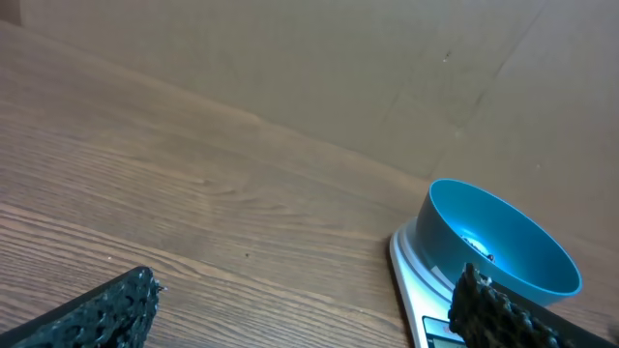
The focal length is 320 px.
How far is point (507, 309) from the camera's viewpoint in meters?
0.074

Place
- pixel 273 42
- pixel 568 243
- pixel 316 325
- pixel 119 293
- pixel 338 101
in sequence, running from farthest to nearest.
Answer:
pixel 568 243 → pixel 338 101 → pixel 273 42 → pixel 316 325 → pixel 119 293

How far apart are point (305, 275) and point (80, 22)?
0.575 m

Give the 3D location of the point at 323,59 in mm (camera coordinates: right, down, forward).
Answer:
(23, -204, 554)

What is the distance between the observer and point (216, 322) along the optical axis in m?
0.245

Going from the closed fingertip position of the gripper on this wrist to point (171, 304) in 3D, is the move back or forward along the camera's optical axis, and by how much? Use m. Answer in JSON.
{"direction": "forward", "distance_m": 0.149}

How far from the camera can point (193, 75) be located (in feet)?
1.882

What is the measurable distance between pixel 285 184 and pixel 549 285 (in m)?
0.328

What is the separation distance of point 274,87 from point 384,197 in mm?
281

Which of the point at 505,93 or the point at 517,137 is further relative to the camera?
the point at 517,137

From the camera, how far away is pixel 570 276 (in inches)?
12.54

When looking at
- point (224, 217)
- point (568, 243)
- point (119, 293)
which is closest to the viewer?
point (119, 293)

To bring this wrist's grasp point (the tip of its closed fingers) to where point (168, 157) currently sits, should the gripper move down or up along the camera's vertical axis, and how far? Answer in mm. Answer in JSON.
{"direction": "up", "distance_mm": 56}

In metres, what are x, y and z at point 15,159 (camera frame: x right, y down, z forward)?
(-0.286, -0.015, 0.302)

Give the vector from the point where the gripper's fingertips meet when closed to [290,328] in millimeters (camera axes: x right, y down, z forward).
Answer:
(-16, 96, 170)

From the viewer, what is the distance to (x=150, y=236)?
0.943 ft

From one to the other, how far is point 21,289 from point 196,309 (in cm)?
11.7

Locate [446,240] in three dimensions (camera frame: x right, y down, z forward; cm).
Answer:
(13.2, 6.4, 30.4)

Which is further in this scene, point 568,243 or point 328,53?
point 568,243

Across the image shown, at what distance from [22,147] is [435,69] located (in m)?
0.593

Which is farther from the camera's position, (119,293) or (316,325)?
(316,325)

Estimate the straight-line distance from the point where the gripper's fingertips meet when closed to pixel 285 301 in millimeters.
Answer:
208

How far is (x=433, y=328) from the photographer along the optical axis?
296mm

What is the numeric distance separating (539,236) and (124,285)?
1.435 feet

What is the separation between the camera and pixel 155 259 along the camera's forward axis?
27.1 cm

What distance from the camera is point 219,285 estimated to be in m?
0.273

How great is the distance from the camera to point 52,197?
282mm
